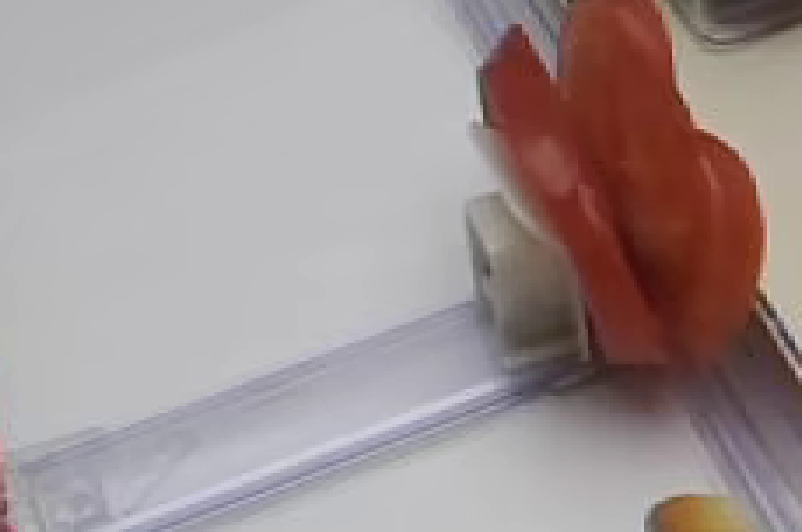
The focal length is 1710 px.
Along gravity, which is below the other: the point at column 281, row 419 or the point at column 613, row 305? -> It's the point at column 281, row 419.
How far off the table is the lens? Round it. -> It's 13 inches up.
